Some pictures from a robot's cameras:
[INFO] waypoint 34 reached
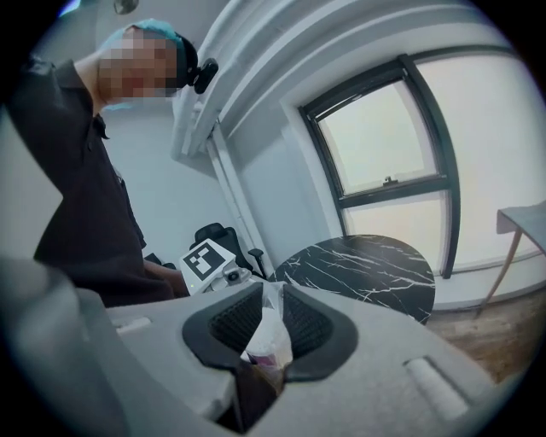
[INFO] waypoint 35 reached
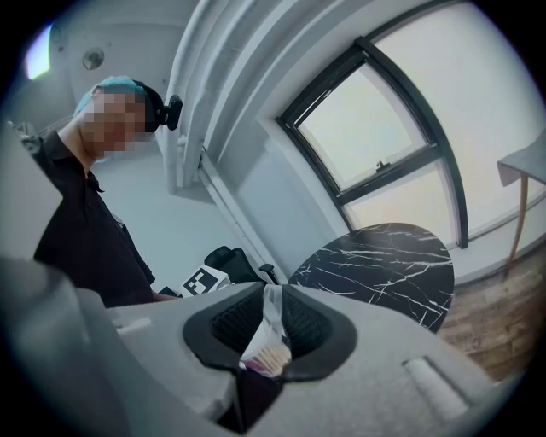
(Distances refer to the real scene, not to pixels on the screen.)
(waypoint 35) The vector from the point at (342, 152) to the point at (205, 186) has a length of one hundred thirty-four centimetres.
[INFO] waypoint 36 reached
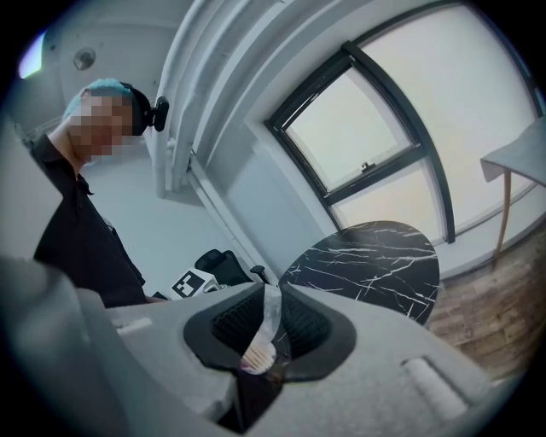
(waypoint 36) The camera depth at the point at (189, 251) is one hundred twenty-five centimetres.
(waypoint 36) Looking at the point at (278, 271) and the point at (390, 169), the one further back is the point at (278, 271).
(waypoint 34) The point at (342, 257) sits sixty-four centimetres from the camera.
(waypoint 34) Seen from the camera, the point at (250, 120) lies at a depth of ninety-six centimetres.
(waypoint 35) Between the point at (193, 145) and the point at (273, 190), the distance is seventy-nine centimetres.
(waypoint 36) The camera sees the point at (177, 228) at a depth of one hundred twenty-four centimetres.
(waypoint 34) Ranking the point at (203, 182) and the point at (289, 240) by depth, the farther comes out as the point at (203, 182).
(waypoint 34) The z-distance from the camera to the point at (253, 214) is one hundred forty-one centimetres.
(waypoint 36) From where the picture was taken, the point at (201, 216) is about one hundred forty-seven centimetres away.
